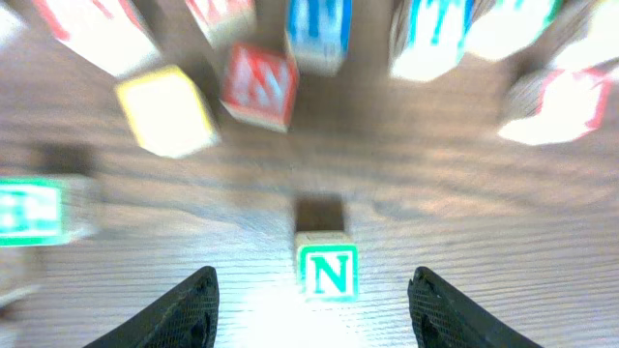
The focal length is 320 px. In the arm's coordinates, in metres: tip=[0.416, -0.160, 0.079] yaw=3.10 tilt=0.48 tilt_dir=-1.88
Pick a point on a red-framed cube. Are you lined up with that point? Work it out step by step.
Red-framed cube: pixel (261, 81)
Where the gripper would land: (288, 233)
Offset right in the image ≈ -0.016 m
Offset up in the image ≈ 0.078 m
Image right, in the arm's axes = (cos(yaw), sin(yaw)) = (cos(3.10), sin(3.10)) = (-0.999, 0.042)
Image up, in the arm's axes = (-sin(yaw), cos(yaw)) = (-0.042, -0.999)
Move = offset right × image right + offset up × image up = -0.016 × (-0.999, 0.042) + 0.078 × (-0.042, -0.999) = (0.013, -0.079) m
New position = tip + move = (0.416, -0.160) + (0.013, -0.079) = (0.429, -0.239) m
Distance to move = √(0.013² + (-0.079)²) = 0.080 m
Lined up (within 0.02 m)? 0.080 ≥ 0.02, so no
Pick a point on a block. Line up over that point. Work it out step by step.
Block: pixel (319, 17)
Where the gripper would land: (288, 233)
Offset right in the image ≈ 0.011 m
Offset up in the image ≈ 0.112 m
Image right, in the arm's axes = (cos(yaw), sin(yaw)) = (cos(3.10), sin(3.10)) = (-0.999, 0.042)
Image up, in the arm's axes = (-sin(yaw), cos(yaw)) = (-0.042, -0.999)
Move = offset right × image right + offset up × image up = 0.011 × (-0.999, 0.042) + 0.112 × (-0.042, -0.999) = (-0.016, -0.111) m
New position = tip + move = (0.416, -0.160) + (-0.016, -0.111) = (0.400, -0.271) m
Distance to move = √((-0.016)² + (-0.111)²) = 0.112 m
Lined up before the move (within 0.02 m)? 0.112 ≥ 0.02, so no
